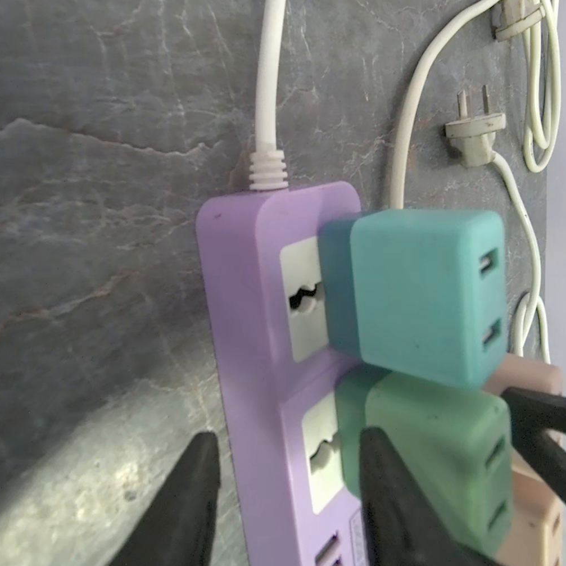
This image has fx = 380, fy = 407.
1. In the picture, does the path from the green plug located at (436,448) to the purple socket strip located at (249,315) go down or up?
up
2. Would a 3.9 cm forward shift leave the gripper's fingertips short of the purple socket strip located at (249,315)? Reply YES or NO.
NO
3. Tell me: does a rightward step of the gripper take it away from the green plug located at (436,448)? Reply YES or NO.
NO
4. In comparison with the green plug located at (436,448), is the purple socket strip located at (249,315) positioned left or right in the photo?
left
